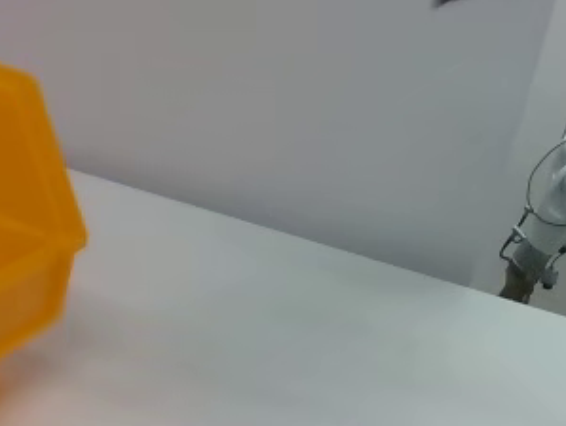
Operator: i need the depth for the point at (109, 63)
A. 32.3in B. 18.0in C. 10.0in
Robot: A
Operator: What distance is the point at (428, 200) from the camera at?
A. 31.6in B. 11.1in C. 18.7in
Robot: A
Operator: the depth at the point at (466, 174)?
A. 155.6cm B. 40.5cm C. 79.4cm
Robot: C
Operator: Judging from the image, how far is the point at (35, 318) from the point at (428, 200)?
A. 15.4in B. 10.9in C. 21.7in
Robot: A
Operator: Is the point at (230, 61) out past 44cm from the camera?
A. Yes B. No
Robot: A
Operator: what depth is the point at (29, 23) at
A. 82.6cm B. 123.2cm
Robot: A
